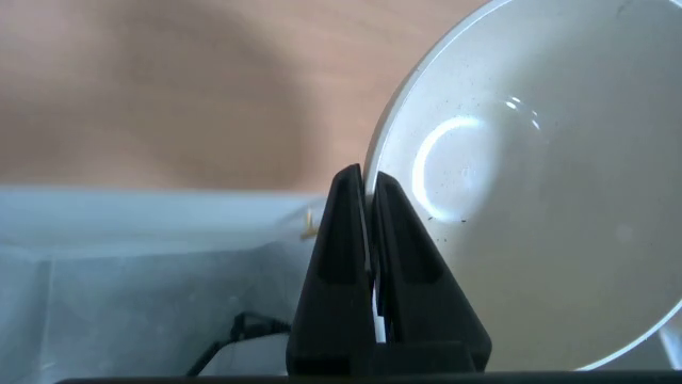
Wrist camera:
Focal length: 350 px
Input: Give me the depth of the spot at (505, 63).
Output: 5.5 inches
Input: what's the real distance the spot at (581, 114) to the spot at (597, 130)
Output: 0.4 inches
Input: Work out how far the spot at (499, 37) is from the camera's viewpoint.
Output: 5.0 inches
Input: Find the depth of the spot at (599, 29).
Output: 5.1 inches
